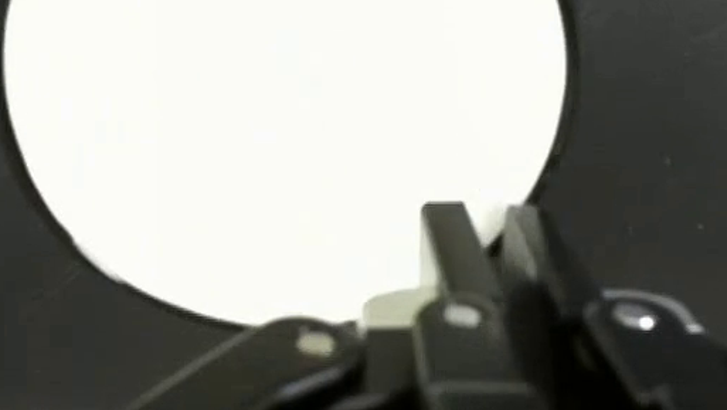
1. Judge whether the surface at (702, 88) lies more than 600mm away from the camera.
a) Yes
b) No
b
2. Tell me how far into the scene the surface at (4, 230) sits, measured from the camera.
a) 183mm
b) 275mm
b
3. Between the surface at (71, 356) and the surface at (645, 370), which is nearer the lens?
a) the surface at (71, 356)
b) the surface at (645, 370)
b
